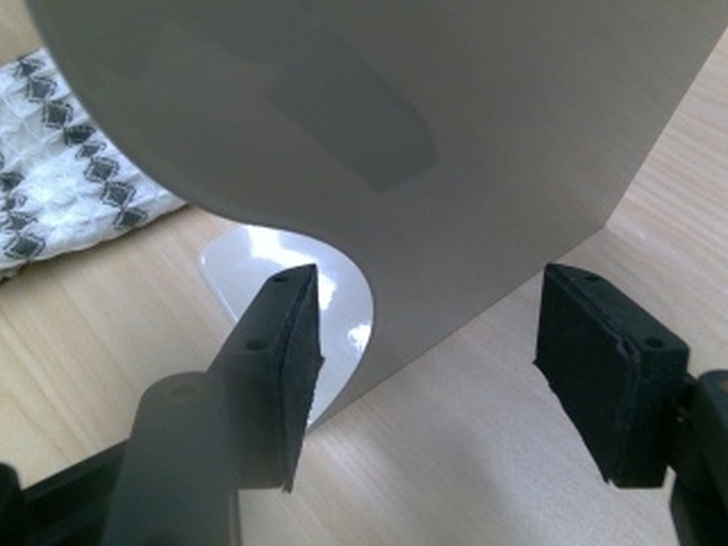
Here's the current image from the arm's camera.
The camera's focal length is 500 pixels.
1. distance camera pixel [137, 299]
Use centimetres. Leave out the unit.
18.6
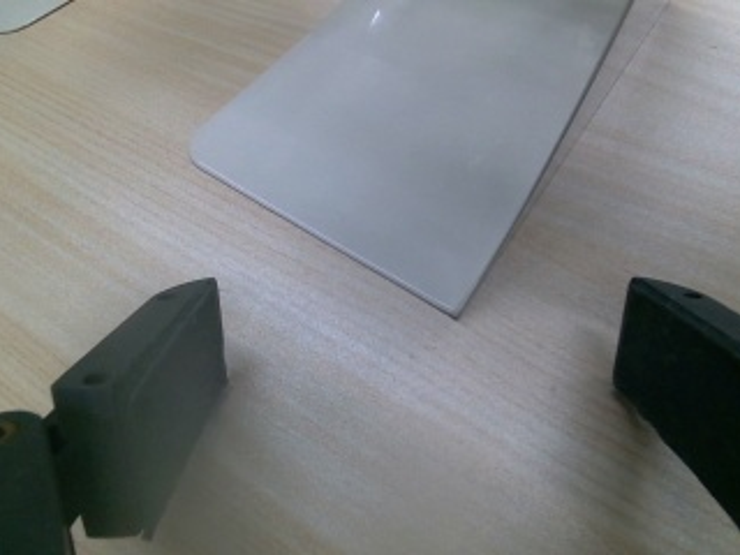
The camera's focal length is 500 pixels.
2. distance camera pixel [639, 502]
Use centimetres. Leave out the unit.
9.1
